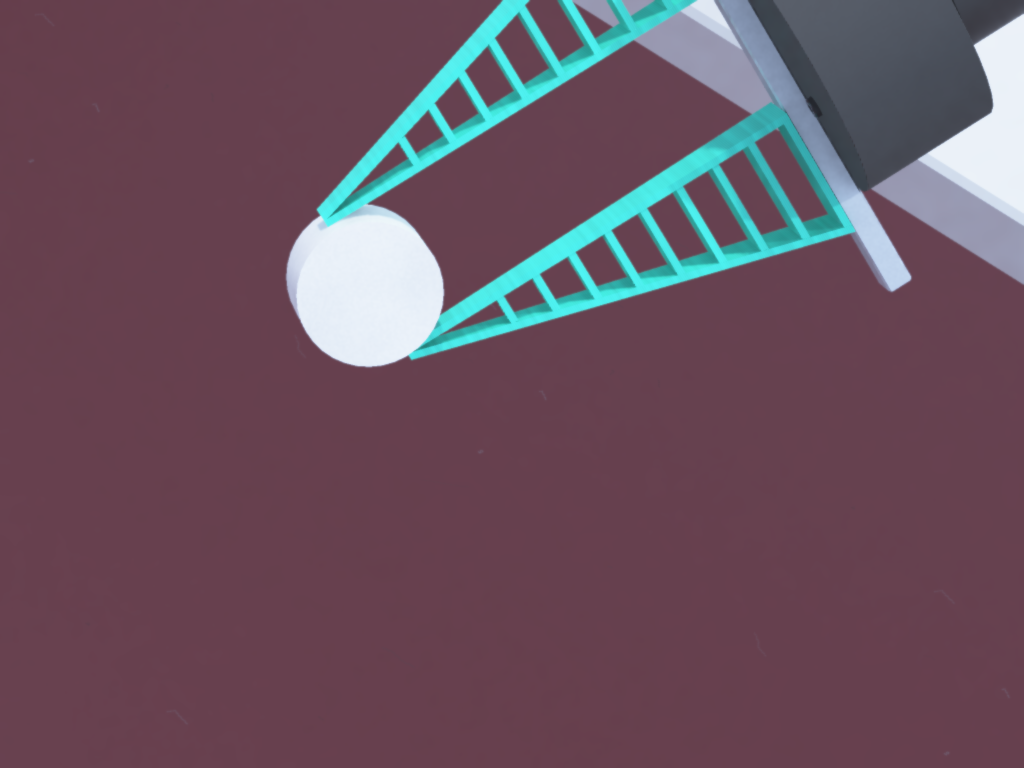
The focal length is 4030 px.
Q: Please identify which of the surface at (888, 370) and the cylinder at (365, 286) is nearest the camera. Reply in plain English.
A: Looks like the cylinder at (365, 286).
Q: For this image, determine the depth of the surface at (410, 228). A rough figure will do. Reply in plain English.
A: I'd say 89 centimetres.
Q: Can you tell if the surface at (589, 227) is closer to the camera than the surface at (448, 302)?
A: Yes.
Q: What's the as-the-crow-flies distance from the cylinder at (365, 286) to the surface at (901, 14)? A rough figure will do. Reply in plain English.
A: Roughly 13 centimetres.
Q: From the camera's point of view, is the surface at (886, 90) more than 50 centimetres away?
A: Yes.
Q: Given 200 centimetres, is the surface at (901, 14) nearer the camera than that?
A: Yes.
